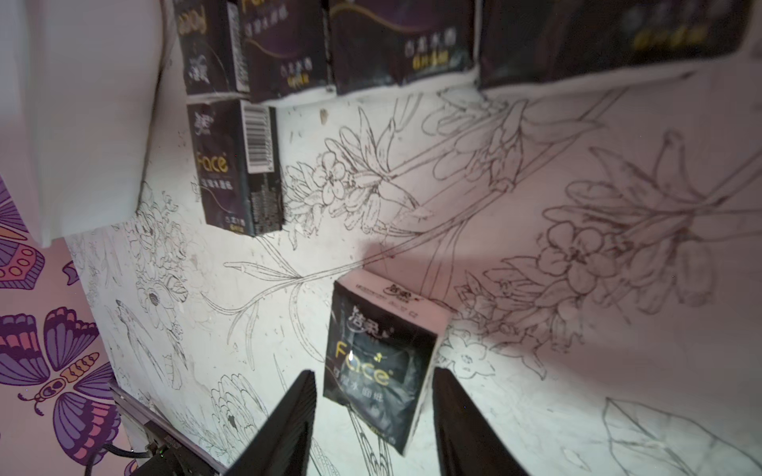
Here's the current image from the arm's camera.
Please tell me how far I should go up or down in the gripper's own frame to center on the black Face packet at x=381, y=350. Measure in m. Just the number. Count down as positive. -0.003
how far do I still have to push forward to be even with the black Face packet at x=381, y=350
Measure in m. Just the number. 0.012
